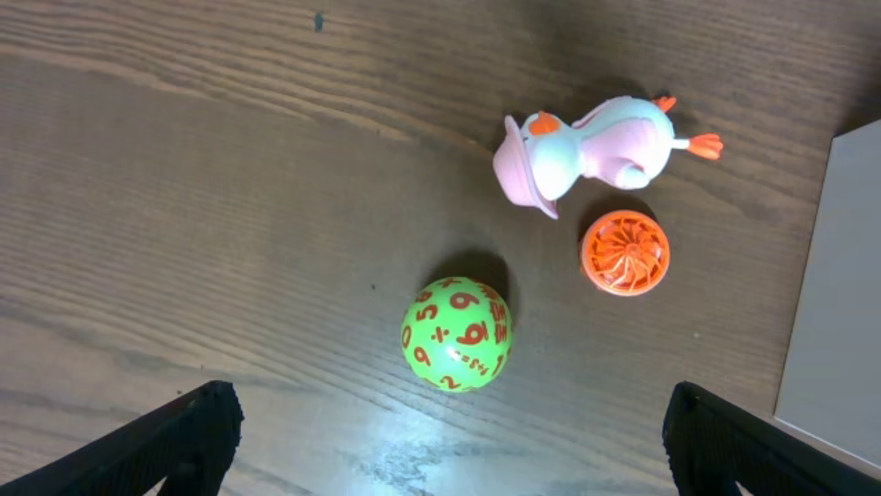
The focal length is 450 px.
Checking the green ball against the orange toy, the one nearer my gripper is the green ball.
